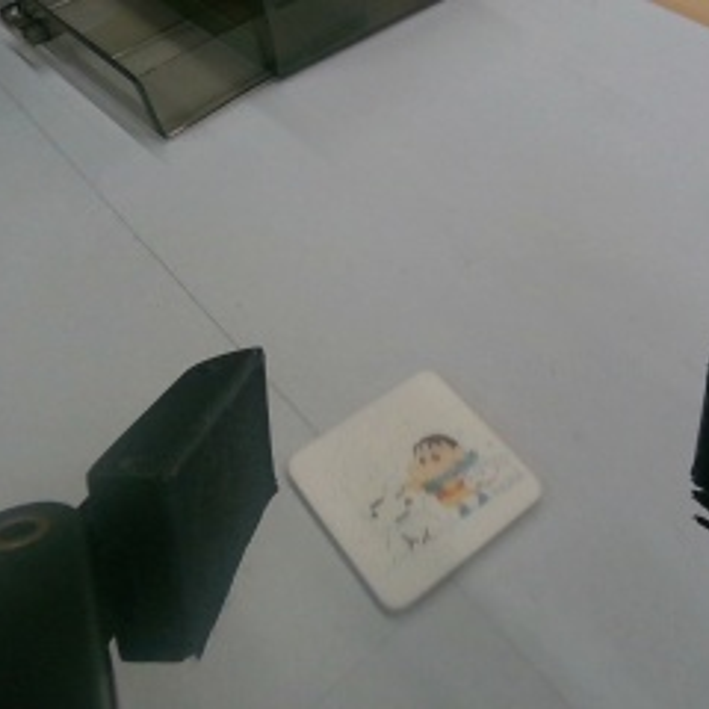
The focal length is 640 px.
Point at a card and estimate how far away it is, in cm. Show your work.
Pixel: (412, 483)
Edge pixels: (338, 542), (484, 425)
Apparent size = sqrt((484 - 338)**2 + (542 - 425)**2) = 187 px
Real size ~ 5.6 cm
Distance = focal length * real size / apparent size = 640 * 5.6 / 187 = 19.2 cm
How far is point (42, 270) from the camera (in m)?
0.249
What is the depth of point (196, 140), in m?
0.291
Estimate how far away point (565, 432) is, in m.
0.206
